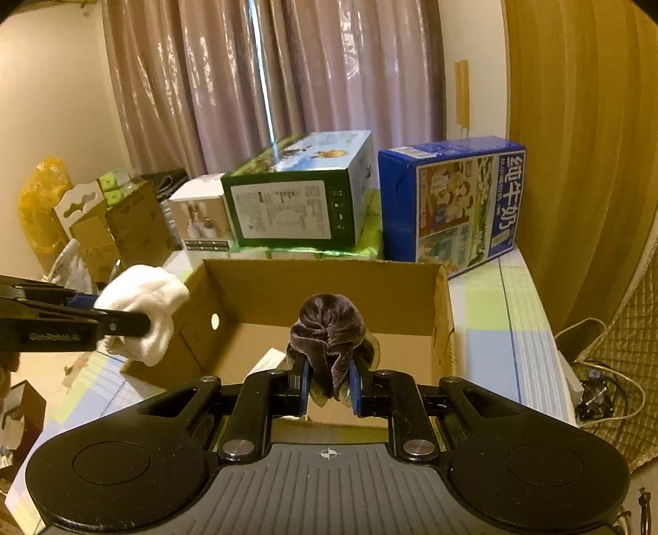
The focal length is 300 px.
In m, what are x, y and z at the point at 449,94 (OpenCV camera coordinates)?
(0.490, -0.768, 1.002)

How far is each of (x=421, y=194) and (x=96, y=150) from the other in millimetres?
1974

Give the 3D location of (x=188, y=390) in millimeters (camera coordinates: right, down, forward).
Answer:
(-41, 31, 81)

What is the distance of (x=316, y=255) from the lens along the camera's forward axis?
0.472 metres

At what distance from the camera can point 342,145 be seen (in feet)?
1.592

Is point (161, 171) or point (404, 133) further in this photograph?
point (161, 171)

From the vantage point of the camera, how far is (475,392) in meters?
0.079

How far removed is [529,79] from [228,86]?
4.421 ft

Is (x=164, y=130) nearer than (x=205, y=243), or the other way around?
(x=205, y=243)

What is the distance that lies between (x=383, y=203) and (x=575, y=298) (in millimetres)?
643

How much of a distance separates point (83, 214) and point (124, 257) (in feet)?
1.430

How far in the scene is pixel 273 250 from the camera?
489 millimetres

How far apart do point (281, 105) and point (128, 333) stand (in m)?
1.360

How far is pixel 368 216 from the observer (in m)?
0.536

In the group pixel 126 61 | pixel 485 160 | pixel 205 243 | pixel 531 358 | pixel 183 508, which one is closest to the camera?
pixel 183 508

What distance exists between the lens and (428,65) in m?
1.008

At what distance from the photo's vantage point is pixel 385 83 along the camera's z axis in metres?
1.137

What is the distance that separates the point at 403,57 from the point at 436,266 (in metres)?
1.201

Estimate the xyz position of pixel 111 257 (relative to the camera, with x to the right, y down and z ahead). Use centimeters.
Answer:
(-89.0, -11.4, 103.8)

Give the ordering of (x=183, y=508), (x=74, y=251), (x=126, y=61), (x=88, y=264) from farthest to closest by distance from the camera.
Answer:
(x=126, y=61) → (x=88, y=264) → (x=74, y=251) → (x=183, y=508)

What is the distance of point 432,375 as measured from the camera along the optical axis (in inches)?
14.65

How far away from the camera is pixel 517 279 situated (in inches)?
19.57

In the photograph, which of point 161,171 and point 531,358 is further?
point 161,171
